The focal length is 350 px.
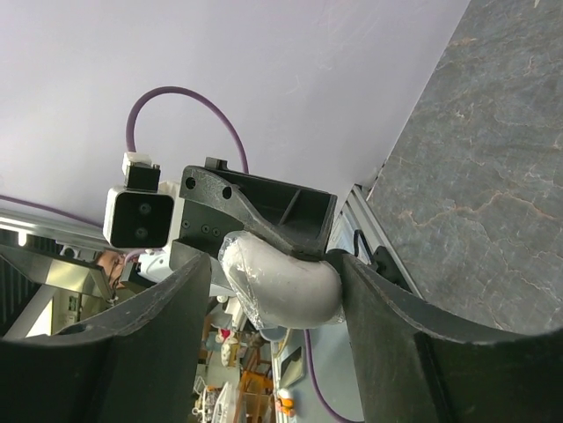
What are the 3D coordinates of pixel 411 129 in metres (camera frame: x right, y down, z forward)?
(0.236, -0.147, 0.615)

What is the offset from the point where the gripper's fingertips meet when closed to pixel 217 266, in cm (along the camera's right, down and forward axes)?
(-3.6, 1.2, 5.9)

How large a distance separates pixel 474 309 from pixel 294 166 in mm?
457

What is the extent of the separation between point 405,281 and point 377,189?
22.0 centimetres

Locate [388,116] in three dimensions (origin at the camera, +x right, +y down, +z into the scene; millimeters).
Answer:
(224, -197, 708)

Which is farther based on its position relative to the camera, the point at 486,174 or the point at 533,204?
the point at 486,174

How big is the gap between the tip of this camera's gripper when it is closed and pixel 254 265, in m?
0.014

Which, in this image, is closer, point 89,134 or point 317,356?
point 89,134

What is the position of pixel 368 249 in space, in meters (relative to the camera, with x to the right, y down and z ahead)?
(0.165, 0.070, 0.644)

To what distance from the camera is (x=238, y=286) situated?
0.142 meters

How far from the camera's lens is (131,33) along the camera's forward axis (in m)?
0.587

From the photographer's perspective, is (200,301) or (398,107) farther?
(398,107)

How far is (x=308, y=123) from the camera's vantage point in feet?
2.305

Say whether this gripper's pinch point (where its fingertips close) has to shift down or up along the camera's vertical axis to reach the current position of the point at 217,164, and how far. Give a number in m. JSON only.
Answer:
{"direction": "up", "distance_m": 0.054}

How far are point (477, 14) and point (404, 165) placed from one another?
0.249 metres

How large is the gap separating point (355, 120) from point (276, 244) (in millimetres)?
610

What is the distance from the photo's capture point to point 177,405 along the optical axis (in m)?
0.096

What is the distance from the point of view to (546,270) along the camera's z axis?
0.327 m

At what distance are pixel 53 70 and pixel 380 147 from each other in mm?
645

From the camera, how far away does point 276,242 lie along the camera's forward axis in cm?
15.5

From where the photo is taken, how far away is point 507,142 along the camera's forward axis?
16.07 inches

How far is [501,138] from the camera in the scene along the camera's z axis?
0.417m

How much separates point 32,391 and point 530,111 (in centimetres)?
48.8

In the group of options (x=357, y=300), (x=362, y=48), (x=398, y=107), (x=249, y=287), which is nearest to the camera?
(x=357, y=300)

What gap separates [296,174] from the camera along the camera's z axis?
2.492 feet

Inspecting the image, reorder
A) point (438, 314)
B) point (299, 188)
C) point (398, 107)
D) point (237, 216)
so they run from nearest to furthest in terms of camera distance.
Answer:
point (438, 314), point (237, 216), point (299, 188), point (398, 107)

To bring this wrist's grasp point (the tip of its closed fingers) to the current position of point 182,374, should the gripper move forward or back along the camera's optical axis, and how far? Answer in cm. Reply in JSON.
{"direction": "back", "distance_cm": 4.9}
